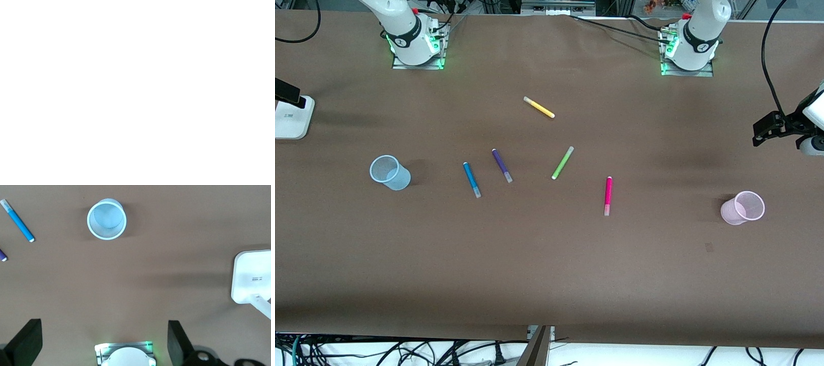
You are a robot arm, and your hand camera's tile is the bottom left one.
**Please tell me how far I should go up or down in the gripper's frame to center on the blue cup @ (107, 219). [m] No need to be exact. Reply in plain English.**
That's 0.09 metres up, gripper frame.

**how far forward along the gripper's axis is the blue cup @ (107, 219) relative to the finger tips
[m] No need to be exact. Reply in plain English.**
About 0.43 metres along the axis.

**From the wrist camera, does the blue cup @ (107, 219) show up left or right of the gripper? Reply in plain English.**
Easy: left.

